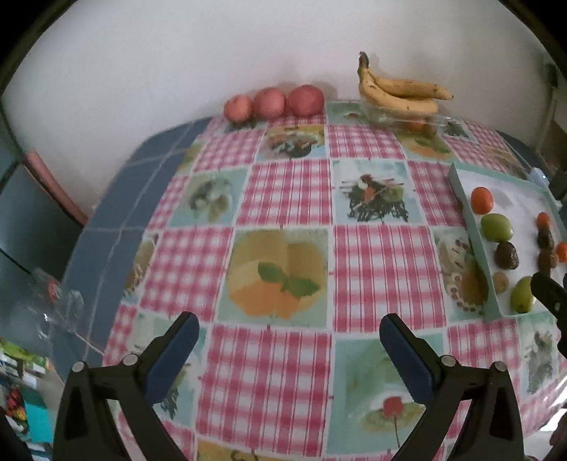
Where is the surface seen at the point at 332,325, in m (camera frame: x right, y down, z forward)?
(0.043, 0.072, 0.195)

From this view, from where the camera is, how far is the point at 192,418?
0.15 metres

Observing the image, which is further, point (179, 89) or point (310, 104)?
point (179, 89)

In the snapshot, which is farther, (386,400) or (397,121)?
(397,121)

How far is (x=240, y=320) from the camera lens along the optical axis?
8.28 inches

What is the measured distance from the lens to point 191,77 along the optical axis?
39.6 cm

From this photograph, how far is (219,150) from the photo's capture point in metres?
0.38

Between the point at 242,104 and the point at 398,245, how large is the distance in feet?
1.38

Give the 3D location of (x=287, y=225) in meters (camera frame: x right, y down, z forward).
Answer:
(0.001, -0.029, 0.261)

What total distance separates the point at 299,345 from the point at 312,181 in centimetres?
21.2

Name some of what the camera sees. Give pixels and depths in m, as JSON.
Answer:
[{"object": "tray", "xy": [457, 177], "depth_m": 0.221}]

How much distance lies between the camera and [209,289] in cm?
23.4

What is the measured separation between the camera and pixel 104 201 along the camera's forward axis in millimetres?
400

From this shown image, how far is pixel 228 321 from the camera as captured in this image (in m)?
0.21

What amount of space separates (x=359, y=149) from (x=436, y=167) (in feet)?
0.43

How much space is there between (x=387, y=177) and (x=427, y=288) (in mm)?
166

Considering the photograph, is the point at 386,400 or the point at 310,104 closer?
the point at 386,400

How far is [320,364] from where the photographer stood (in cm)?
17.6
